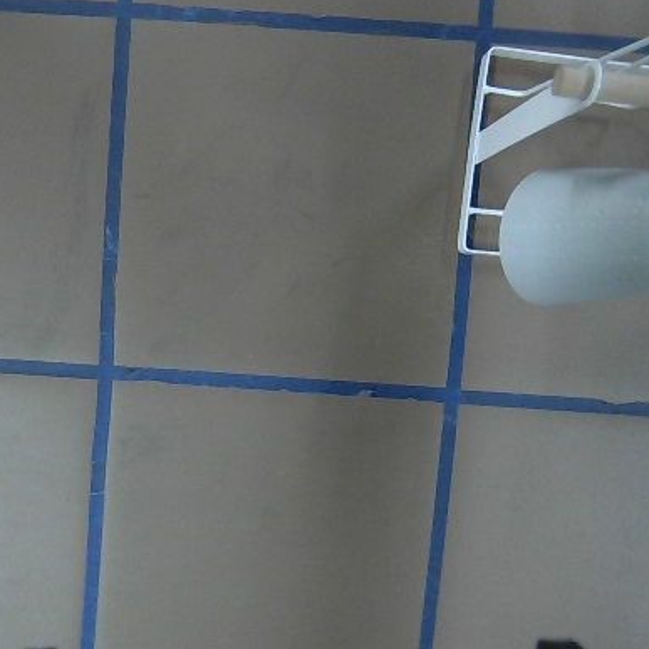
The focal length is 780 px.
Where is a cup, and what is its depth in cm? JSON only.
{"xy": [587, 233], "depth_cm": 38.8}
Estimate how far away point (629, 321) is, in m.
0.53
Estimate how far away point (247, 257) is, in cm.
52.6
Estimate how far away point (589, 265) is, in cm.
39.2
